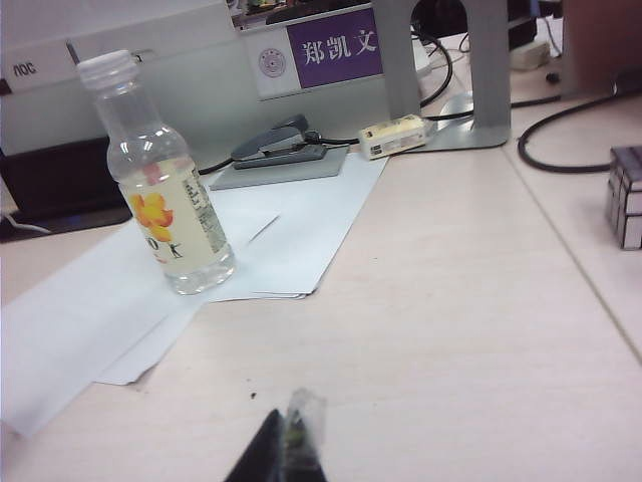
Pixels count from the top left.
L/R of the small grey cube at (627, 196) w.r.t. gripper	right
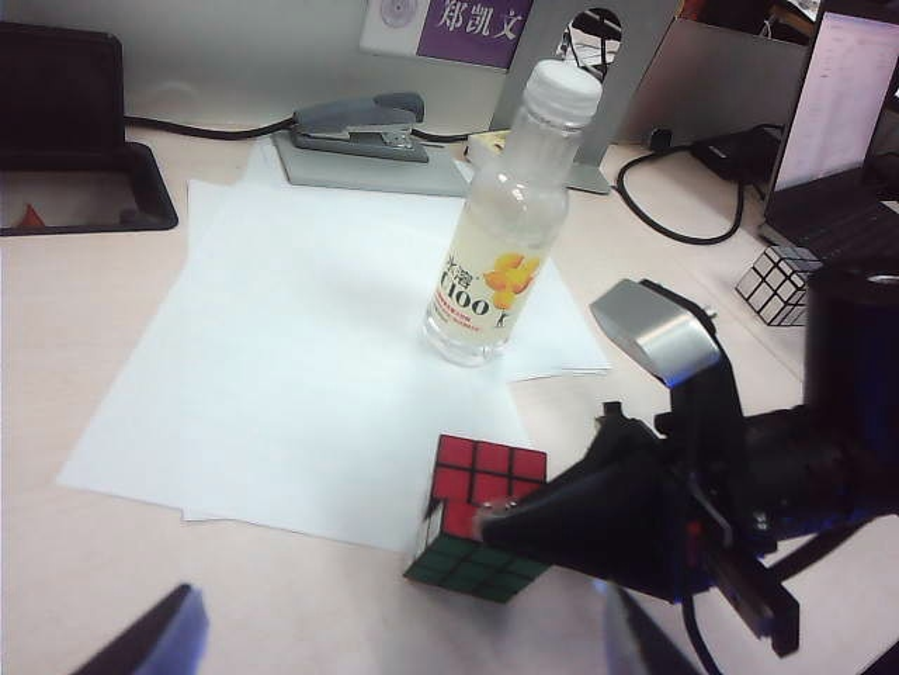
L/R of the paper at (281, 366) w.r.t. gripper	left
